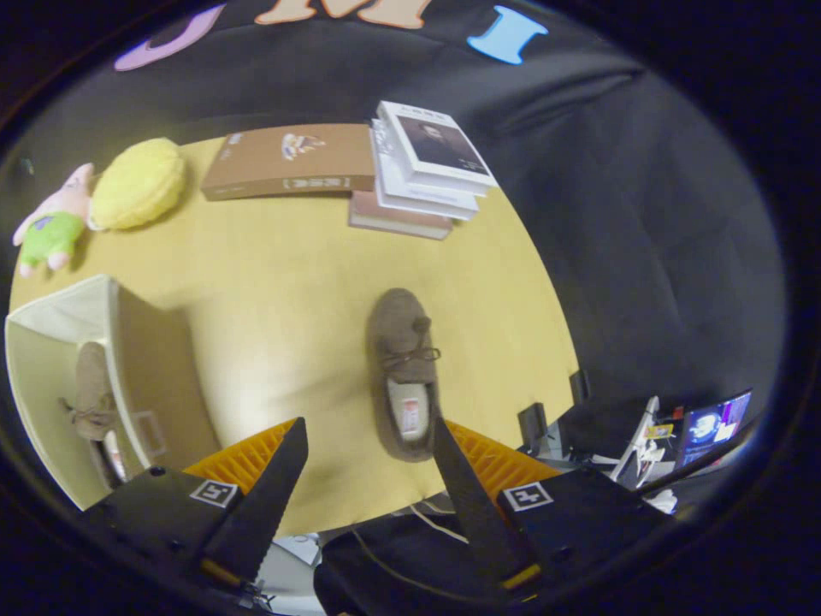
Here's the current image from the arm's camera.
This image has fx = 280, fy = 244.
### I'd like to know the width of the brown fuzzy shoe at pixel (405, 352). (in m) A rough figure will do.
It's about 0.06 m across.

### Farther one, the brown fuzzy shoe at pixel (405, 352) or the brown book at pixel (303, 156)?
That would be the brown book.

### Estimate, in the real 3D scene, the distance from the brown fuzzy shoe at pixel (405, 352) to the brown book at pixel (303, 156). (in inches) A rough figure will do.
Estimated: 14 in.

